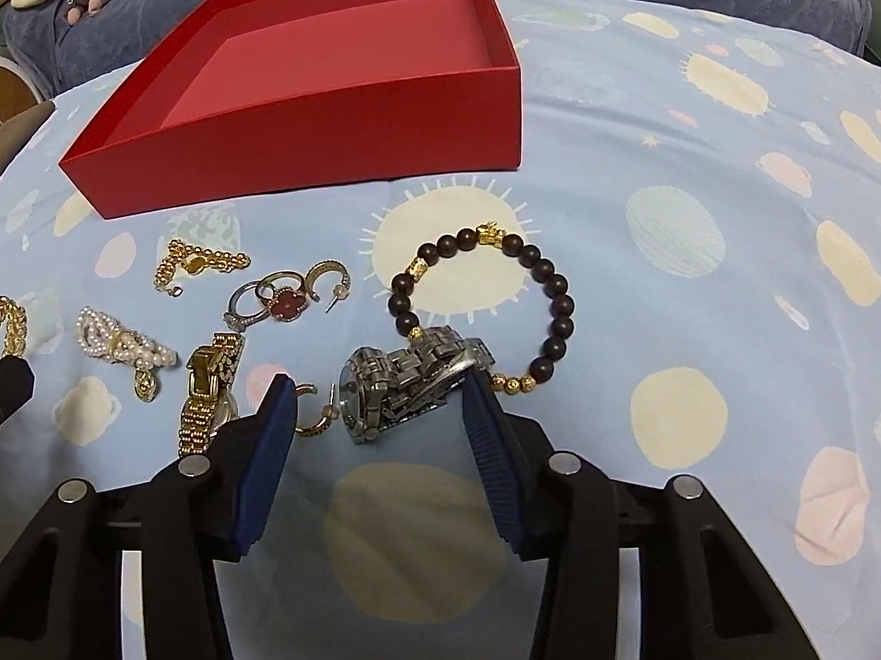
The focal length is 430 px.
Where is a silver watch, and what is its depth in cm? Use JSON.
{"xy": [385, 388], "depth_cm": 11.7}
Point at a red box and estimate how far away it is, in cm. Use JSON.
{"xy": [362, 68], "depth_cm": 25.7}
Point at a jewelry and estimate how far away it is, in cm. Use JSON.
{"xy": [491, 236], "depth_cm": 16.0}
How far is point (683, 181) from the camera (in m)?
0.15
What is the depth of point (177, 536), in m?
0.06
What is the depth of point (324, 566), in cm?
10.3
